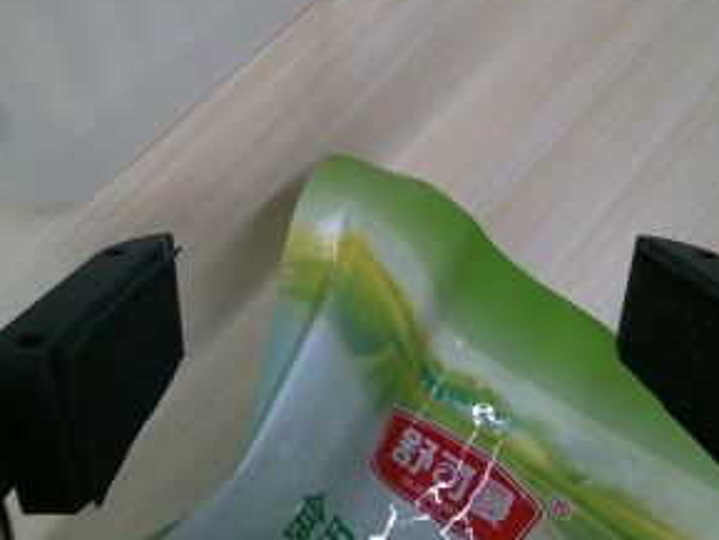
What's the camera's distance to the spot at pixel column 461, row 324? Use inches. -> 5.7 in.
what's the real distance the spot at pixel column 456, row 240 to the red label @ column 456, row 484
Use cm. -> 6.0 cm.
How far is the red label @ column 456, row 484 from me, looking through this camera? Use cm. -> 12.5 cm.
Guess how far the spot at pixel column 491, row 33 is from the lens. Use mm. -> 188 mm.
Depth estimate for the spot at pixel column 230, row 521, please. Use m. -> 0.098 m.
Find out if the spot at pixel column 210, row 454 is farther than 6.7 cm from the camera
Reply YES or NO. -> YES.
